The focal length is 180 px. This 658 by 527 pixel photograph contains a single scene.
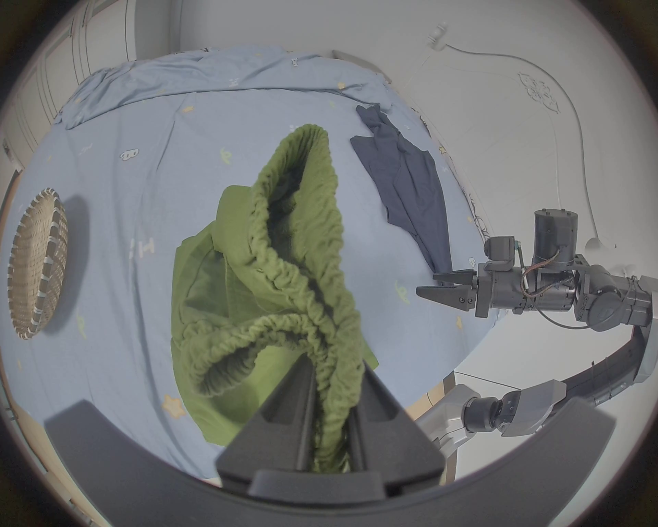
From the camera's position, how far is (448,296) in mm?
181

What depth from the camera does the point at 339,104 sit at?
495 millimetres

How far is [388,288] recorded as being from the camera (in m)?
0.339

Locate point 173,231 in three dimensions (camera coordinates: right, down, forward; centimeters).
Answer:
(-24.7, -5.1, 22.4)

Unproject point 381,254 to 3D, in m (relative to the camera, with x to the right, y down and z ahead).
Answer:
(0.108, -0.020, 0.357)

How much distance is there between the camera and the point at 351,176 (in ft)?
1.296

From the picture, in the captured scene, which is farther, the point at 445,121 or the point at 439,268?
the point at 445,121

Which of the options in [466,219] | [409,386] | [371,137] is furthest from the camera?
[466,219]

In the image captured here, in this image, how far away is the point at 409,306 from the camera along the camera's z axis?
1.136ft

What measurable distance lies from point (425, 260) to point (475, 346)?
12.68 inches

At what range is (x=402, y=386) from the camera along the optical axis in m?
0.291

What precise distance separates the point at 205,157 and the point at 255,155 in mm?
103

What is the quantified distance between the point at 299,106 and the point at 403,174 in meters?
0.370

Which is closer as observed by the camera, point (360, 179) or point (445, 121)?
point (360, 179)

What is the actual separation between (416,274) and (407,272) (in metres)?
0.031

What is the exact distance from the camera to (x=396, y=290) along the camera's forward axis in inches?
13.60

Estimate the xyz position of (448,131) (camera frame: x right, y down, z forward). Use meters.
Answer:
(0.586, -0.650, 0.643)

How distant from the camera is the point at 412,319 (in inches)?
13.41

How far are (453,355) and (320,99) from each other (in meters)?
0.863

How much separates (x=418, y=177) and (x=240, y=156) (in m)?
0.503

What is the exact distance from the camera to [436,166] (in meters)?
0.598

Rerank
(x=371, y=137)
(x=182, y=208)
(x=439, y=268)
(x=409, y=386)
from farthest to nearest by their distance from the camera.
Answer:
(x=371, y=137) → (x=439, y=268) → (x=409, y=386) → (x=182, y=208)

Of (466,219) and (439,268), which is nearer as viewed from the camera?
(439,268)
